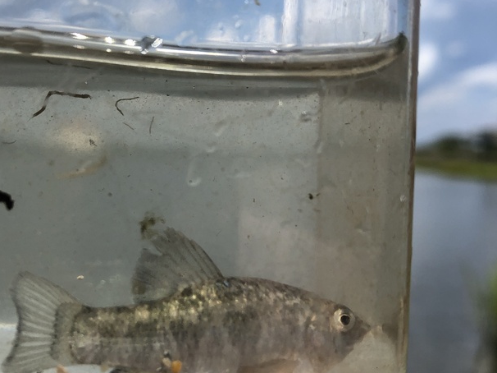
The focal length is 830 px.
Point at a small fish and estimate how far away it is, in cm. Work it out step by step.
Pixel: (186, 324)
Edges: (17, 313), (367, 331)
Span in pixels = sqrt((367 - 17)^2 + (331 - 313)^2) = 350 px
Real span: about 4.4 cm
Depth = focal length * real span / span in pixels = 830 * 4.4 / 350 = 10.4 cm
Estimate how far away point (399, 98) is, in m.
0.111
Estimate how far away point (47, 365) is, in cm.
10.4
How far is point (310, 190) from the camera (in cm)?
10.8
